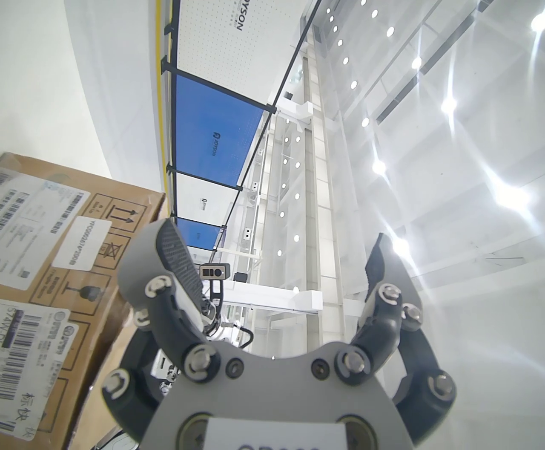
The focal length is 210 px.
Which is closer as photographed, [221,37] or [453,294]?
[221,37]

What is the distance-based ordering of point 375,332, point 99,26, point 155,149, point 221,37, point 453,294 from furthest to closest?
point 453,294 > point 155,149 > point 221,37 > point 99,26 > point 375,332

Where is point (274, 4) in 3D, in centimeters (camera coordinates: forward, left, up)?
(157.0, 2.3, 184.5)

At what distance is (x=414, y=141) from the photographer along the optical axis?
3757 mm

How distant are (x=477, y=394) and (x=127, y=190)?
439.5cm

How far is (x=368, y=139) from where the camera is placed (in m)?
4.746

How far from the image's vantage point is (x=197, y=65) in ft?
6.576

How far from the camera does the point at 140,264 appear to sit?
0.083 m

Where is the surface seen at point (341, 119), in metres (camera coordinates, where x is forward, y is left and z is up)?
(5.559, -1.783, 2.935)

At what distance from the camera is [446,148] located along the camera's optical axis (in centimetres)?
327.6

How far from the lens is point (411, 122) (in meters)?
3.839

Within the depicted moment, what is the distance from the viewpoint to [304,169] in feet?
20.261

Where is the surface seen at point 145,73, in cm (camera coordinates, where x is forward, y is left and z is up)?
(175.0, 119.5, 137.7)

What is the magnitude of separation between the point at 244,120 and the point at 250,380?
2.807 meters

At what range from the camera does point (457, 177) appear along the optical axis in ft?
10.245

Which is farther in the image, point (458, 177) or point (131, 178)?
point (458, 177)

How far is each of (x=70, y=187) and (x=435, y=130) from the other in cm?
471.0

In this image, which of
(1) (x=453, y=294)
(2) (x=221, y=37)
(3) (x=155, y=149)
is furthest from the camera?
(1) (x=453, y=294)

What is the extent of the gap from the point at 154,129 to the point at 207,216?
2212 mm

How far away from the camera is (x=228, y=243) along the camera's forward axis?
630.0cm

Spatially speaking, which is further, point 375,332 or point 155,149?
point 155,149

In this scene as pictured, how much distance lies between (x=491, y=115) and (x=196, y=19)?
4.003 meters

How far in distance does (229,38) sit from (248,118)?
2.627ft
